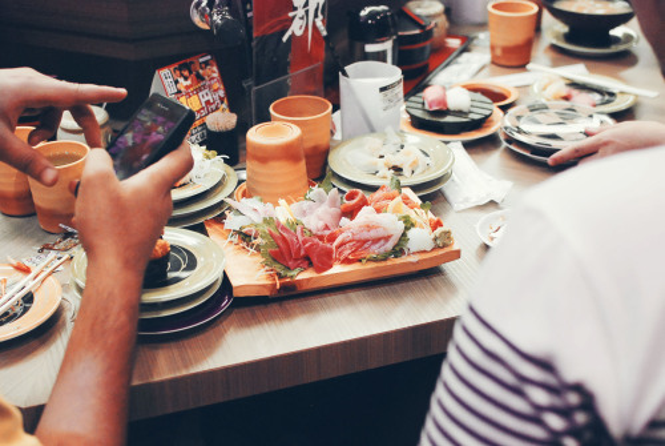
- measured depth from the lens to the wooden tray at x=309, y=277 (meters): 0.97
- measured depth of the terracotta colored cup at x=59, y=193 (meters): 1.04
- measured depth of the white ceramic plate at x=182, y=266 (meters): 0.97
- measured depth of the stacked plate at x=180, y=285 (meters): 0.94
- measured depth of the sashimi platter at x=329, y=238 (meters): 1.02
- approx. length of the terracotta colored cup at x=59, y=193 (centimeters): 10
